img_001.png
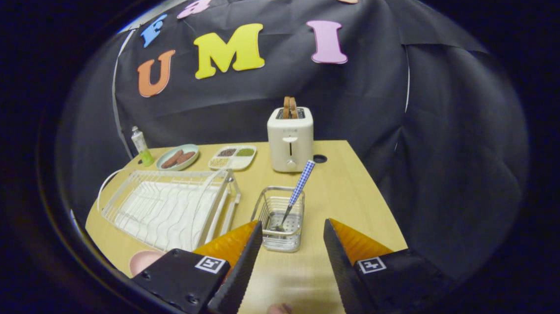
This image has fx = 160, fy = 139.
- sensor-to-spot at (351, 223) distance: 27 cm
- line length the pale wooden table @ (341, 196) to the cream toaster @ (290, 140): 20 cm
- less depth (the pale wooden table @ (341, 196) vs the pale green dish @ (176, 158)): The pale wooden table
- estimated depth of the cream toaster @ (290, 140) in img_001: 38 cm
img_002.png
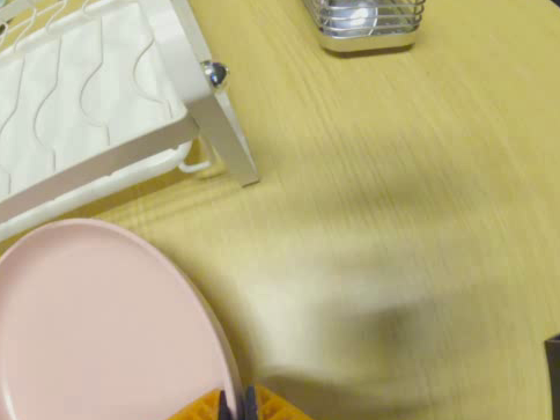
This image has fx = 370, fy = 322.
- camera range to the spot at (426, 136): 20 cm
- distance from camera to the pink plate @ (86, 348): 16 cm
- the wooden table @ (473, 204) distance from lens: 17 cm
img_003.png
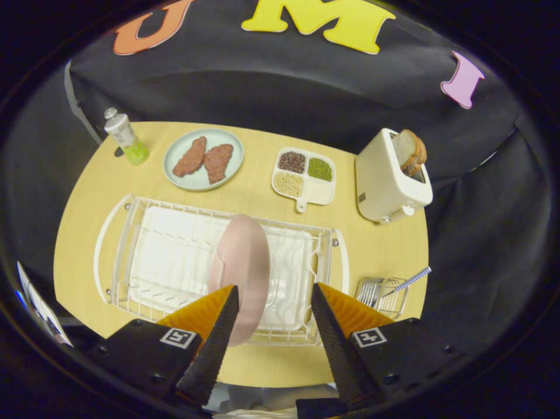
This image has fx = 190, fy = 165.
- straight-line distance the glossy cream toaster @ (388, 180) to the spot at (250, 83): 45 cm
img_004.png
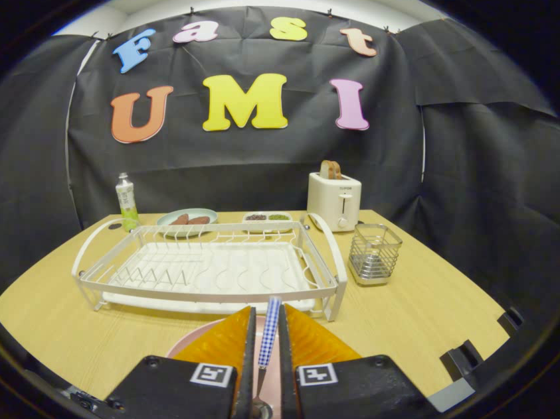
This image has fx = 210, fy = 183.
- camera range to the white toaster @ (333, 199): 57 cm
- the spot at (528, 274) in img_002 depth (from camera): 15 cm
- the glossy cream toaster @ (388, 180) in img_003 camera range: 34 cm
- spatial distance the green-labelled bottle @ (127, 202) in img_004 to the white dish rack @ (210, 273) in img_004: 42 cm
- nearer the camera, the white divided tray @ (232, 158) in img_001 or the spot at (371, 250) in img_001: The spot at (371, 250) in img_001
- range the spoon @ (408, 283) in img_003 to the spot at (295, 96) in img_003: 61 cm
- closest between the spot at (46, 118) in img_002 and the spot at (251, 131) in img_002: The spot at (251, 131) in img_002
